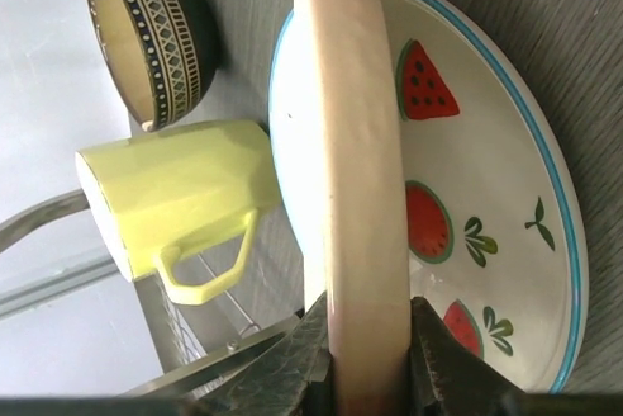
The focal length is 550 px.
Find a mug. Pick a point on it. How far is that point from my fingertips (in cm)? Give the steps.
Where the fingertips would meet: at (376, 308), depth ~ 14.9 cm
Mug: at (179, 184), depth ~ 31.2 cm
Forward = object depth - fingertip depth = 31.2 - 14.9 = 16.3 cm
Right of the fingertips ~ -11.6 cm
Down from the fingertips ~ -5.1 cm
Distance = sqrt(forward**2 + right**2 + down**2) = sqrt(16.3**2 + (-11.6)**2 + (-5.1)**2) = 20.6 cm
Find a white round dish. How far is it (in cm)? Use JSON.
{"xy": [495, 227], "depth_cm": 20.9}
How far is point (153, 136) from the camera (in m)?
0.323
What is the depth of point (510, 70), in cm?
16.9
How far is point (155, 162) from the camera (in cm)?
30.9
